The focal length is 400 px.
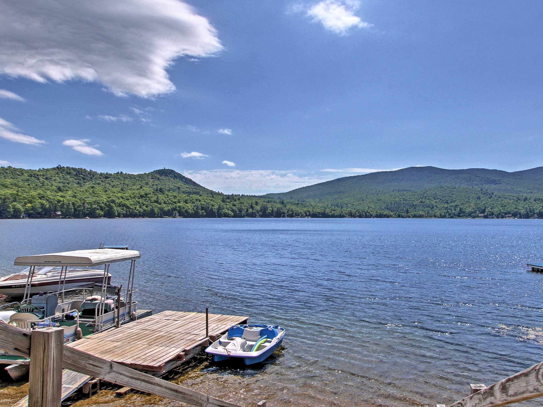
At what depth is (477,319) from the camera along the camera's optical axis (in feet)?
64.1

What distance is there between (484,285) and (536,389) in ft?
103

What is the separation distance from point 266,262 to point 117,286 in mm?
19031

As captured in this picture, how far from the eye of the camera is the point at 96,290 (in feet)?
71.5

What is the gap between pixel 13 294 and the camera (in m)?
24.2

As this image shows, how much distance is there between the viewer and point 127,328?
634 inches

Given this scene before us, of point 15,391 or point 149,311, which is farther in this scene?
point 149,311

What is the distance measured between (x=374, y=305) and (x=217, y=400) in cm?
1950

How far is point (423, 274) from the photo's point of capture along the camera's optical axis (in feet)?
111

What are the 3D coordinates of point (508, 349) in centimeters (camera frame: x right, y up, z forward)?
(927, -576, 1505)

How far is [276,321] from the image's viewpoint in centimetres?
1959

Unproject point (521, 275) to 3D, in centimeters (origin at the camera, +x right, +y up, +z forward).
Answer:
(2204, -645, 3391)

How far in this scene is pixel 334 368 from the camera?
44.4ft

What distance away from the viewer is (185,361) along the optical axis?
14.1 meters

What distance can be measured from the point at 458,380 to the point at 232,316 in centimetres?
952

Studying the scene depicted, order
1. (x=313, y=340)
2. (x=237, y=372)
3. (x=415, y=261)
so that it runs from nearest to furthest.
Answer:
(x=237, y=372)
(x=313, y=340)
(x=415, y=261)

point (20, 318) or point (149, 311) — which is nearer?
point (20, 318)

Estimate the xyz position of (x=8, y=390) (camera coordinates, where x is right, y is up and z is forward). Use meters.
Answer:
(-7.41, -5.33, 12.00)

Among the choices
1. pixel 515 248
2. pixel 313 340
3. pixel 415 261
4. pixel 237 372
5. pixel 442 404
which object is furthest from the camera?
pixel 515 248

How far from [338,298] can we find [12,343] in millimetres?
23079

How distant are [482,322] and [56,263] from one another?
1863 centimetres

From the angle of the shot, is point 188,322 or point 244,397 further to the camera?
point 188,322

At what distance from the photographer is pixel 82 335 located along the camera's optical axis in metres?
15.6
